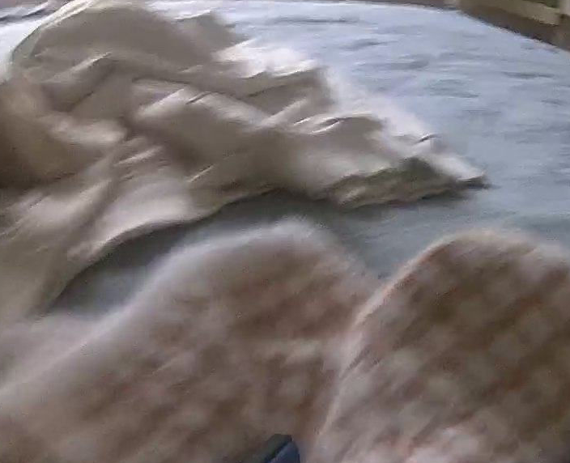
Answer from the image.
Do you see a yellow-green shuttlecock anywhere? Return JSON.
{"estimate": false}
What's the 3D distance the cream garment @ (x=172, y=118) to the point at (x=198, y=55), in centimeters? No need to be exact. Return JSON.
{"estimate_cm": 12}
